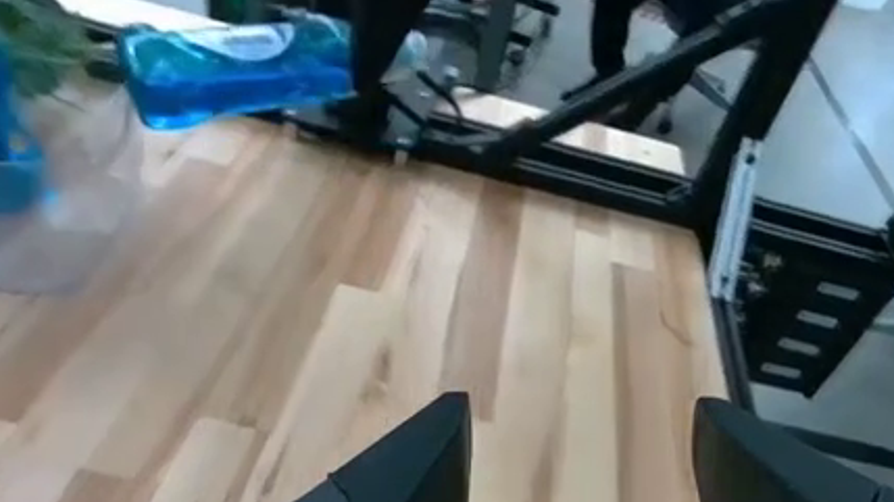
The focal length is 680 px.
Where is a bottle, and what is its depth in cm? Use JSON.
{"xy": [207, 71], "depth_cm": 33.7}
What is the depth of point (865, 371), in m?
1.965
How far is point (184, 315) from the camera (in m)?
0.456
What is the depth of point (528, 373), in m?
0.496
